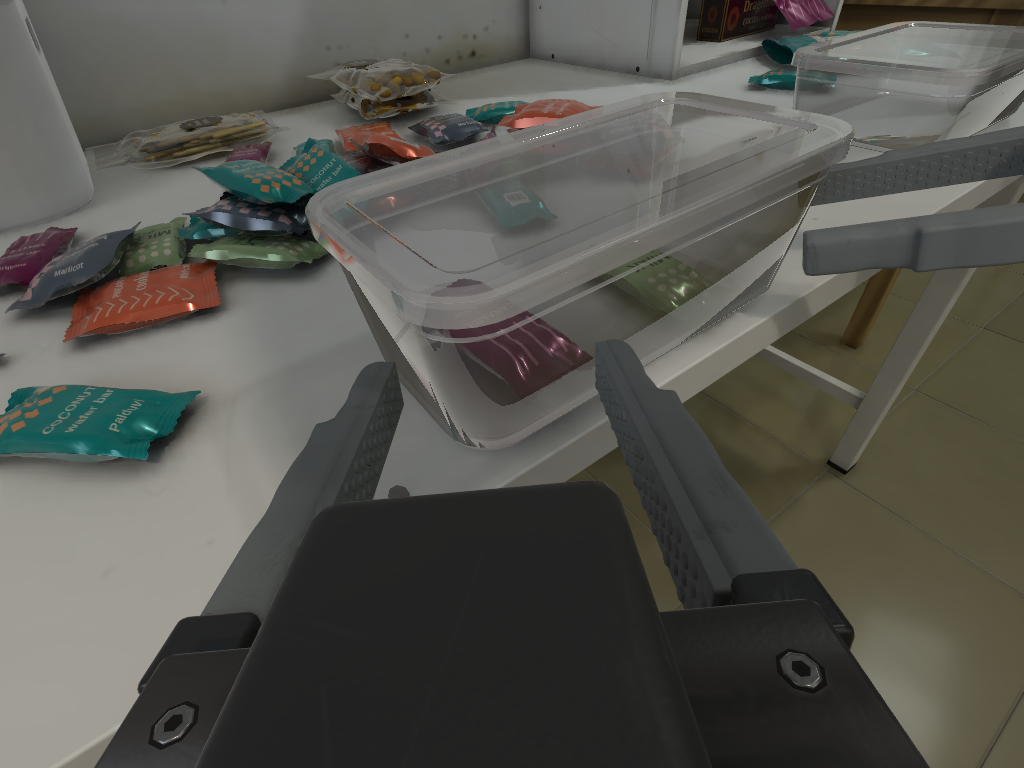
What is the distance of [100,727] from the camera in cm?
13.7

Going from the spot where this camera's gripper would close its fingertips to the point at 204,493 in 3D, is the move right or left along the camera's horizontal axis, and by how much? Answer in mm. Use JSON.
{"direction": "left", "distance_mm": 116}

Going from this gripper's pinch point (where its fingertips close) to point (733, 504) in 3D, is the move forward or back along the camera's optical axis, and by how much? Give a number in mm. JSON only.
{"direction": "back", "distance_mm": 79}

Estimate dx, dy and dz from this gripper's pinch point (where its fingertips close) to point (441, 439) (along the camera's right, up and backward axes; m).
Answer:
(-0.025, -0.027, -0.040)

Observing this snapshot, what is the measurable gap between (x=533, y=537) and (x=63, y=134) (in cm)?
56.6

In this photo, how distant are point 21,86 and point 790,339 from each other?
5.157 feet

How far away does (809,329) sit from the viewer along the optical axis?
145.5 cm

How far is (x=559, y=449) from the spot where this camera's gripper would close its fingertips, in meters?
0.051

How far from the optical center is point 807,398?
124.9cm

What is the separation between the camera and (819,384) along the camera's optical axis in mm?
1039

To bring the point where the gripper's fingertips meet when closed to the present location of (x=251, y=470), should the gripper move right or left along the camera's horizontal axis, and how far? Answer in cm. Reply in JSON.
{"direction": "left", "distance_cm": 10.1}

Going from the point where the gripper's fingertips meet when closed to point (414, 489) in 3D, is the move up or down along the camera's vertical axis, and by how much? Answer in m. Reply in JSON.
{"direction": "down", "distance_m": 0.044}

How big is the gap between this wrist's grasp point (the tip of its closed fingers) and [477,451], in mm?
47

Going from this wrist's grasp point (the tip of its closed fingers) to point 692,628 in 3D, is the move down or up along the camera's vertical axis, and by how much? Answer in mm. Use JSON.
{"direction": "down", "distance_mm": 32}

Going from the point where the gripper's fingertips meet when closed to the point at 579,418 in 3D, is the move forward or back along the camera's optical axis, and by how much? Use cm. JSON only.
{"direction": "forward", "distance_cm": 4.4}

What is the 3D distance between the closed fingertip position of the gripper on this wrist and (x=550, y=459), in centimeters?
5.1

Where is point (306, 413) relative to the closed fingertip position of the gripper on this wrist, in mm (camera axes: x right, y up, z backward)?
(-88, -17, -57)

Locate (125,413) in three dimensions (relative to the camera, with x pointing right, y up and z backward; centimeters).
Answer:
(-16.4, -1.2, -21.1)

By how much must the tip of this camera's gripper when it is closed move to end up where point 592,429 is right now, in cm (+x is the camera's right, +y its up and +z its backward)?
(3.9, -2.3, -4.0)

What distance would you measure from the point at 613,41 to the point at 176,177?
59.0 cm
